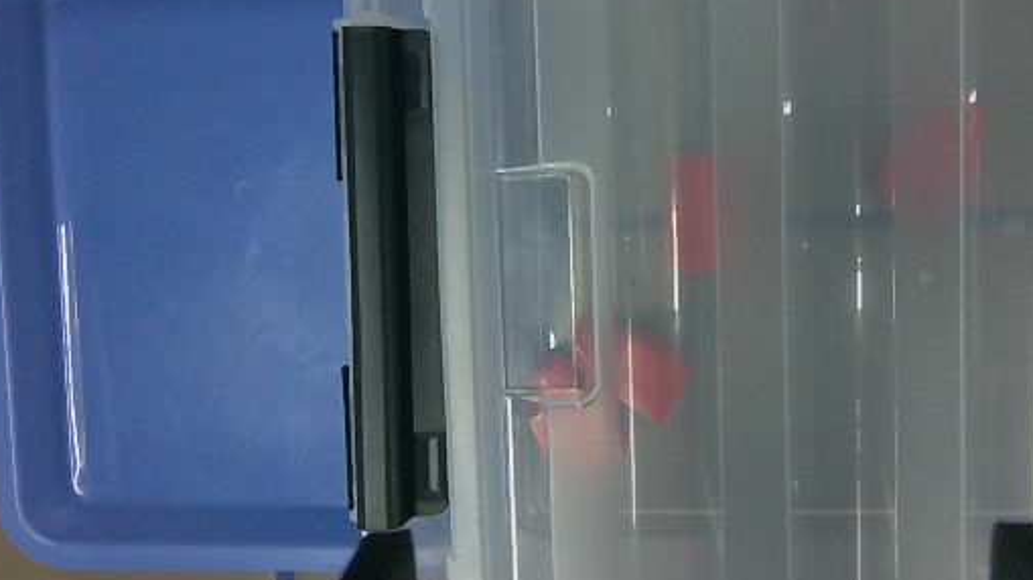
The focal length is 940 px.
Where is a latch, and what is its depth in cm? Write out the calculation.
Pixel: (384, 266)
Edges: (350, 279), (438, 276)
Apparent size = √((438 − 350)² + (279 − 276)²) = 88 px
Physical size ≈ 3.0 cm
Distance from the camera = focal length × physical size ÷ apparent size = 940 × 3.0 ÷ 88 = 32.0 cm
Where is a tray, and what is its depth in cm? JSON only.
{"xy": [171, 246], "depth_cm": 50.5}
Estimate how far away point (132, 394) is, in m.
0.512
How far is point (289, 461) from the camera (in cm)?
51.2
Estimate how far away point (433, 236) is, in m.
0.336
